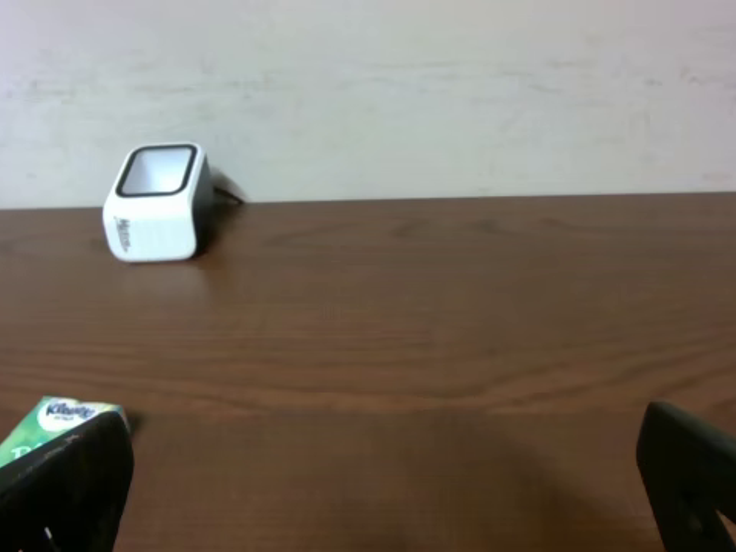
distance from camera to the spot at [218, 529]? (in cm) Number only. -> 25.6
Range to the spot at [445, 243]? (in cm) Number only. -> 50.4
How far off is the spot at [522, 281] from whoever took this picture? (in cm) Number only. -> 43.5
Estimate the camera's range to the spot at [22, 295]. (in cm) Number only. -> 46.2
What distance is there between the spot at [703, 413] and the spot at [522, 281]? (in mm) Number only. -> 172
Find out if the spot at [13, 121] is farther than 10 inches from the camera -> Yes
